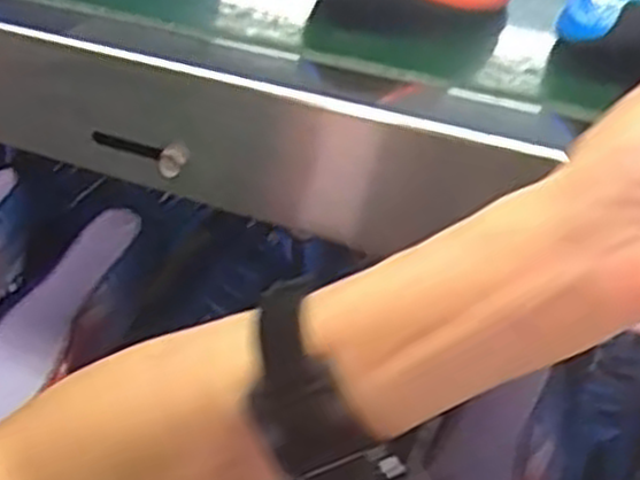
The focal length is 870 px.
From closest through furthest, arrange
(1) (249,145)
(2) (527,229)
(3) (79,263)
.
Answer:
(2) (527,229)
(1) (249,145)
(3) (79,263)

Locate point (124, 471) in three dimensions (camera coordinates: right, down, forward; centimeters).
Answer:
(-7.5, 8.9, 32.5)

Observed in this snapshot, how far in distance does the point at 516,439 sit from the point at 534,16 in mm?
319

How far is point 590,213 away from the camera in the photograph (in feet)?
0.946

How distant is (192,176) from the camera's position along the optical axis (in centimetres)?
46.6

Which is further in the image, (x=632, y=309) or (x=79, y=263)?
(x=79, y=263)

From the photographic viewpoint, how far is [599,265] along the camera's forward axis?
0.961ft

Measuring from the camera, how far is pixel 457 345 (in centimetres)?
30.6

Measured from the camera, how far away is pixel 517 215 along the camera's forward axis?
0.993ft

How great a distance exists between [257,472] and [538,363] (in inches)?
4.20

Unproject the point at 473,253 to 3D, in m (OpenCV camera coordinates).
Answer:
(0.050, 0.005, 0.305)

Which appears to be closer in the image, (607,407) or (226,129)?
(226,129)

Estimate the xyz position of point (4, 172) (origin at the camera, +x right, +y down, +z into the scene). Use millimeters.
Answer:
(-338, -73, 898)

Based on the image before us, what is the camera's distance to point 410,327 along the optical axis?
0.306 m

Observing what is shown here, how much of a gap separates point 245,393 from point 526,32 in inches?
12.58

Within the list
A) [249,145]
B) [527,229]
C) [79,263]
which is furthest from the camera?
[79,263]

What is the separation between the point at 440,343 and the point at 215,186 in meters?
0.198

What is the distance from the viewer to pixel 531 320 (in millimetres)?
301

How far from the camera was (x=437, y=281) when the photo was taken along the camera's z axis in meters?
0.307

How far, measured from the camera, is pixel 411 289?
31.0 centimetres

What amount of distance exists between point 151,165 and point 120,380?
169mm

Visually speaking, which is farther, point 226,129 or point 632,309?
point 226,129

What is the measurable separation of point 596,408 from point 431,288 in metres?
0.605
